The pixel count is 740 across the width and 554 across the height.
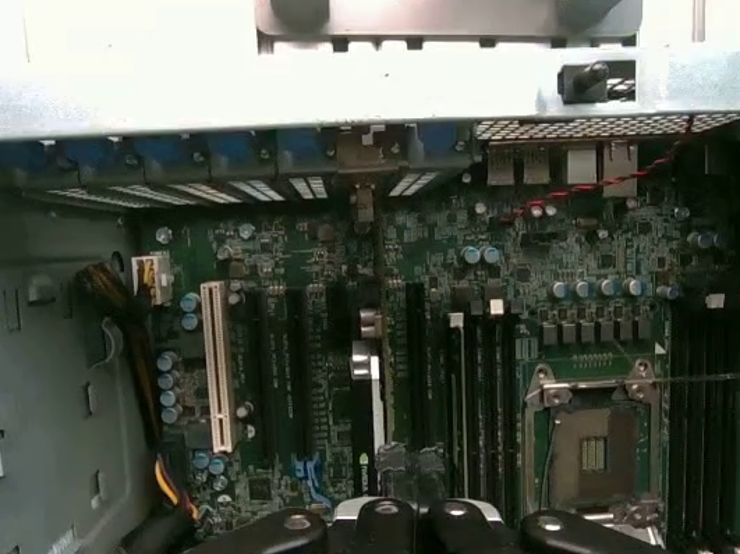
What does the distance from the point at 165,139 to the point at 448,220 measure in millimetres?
160

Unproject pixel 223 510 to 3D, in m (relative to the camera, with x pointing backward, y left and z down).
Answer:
(-0.288, 0.078, 0.125)

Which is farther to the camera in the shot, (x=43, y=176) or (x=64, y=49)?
(x=64, y=49)

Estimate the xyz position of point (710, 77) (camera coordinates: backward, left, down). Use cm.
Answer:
(-13.7, -8.5, -5.0)

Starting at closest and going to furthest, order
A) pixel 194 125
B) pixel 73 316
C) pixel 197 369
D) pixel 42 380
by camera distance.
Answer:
pixel 194 125, pixel 42 380, pixel 73 316, pixel 197 369

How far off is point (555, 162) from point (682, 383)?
0.142 meters

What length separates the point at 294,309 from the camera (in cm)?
28.3

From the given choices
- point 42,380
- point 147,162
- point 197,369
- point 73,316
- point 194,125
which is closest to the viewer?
point 194,125

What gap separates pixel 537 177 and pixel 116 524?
0.255 meters

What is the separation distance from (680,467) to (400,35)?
28.3 centimetres

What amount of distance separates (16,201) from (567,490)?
0.290 m

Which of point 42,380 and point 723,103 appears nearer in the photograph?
point 723,103

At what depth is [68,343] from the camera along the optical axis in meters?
0.215

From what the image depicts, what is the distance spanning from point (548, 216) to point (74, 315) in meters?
0.226

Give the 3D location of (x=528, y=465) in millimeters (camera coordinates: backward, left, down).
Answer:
(-293, -87, 103)

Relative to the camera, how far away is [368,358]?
228 millimetres

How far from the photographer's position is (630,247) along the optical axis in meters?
0.291

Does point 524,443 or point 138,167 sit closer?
point 138,167

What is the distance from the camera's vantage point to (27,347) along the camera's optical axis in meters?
0.186

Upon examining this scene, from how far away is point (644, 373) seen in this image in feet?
0.964

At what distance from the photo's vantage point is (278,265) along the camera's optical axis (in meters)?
0.284

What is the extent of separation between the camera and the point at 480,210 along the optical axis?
27.5 centimetres

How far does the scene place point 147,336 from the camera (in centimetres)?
27.0
